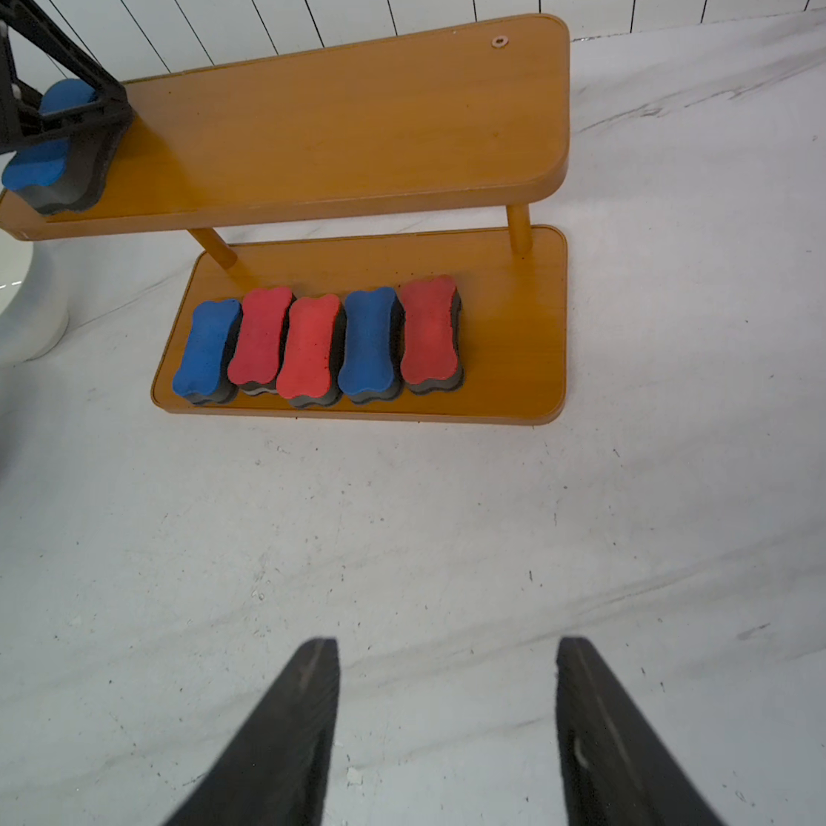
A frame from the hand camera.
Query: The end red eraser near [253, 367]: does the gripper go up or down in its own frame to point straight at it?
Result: Move down.
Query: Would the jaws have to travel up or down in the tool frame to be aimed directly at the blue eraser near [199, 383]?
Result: Move down.
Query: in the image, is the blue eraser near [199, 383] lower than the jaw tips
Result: No.
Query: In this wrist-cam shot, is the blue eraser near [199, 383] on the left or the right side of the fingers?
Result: Should be left.
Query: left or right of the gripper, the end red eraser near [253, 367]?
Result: Hmm, left.
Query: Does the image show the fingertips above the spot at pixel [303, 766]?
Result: Yes.
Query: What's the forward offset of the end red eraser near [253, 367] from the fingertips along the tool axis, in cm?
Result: Around 23.7 centimetres forward.
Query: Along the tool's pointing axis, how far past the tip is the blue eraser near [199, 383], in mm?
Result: 236 millimetres ahead.
